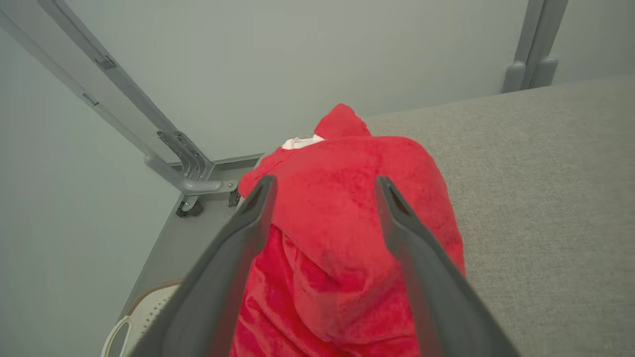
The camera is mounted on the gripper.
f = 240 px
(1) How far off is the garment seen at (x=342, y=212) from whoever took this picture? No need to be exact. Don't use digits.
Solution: one hundred sixty-eight millimetres
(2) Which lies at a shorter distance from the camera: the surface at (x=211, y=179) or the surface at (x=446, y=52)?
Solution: the surface at (x=446, y=52)
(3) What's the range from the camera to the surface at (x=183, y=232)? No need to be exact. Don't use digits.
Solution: eight hundred twenty-nine millimetres
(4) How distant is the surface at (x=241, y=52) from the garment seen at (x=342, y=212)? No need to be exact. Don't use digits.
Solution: five hundred fifty-five millimetres
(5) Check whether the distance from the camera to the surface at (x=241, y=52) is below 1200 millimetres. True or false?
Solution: true
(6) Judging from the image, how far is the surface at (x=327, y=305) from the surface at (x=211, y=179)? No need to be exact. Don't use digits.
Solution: eight hundred seventy-nine millimetres
